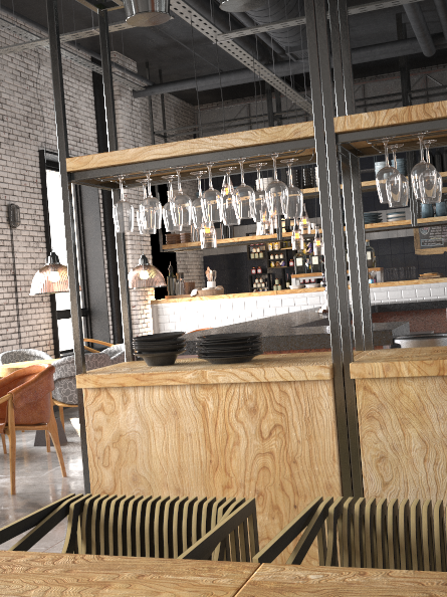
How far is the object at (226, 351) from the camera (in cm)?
408.6
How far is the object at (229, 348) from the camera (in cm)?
408.7
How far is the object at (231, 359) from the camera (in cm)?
408.6
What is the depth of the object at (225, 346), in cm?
408.5
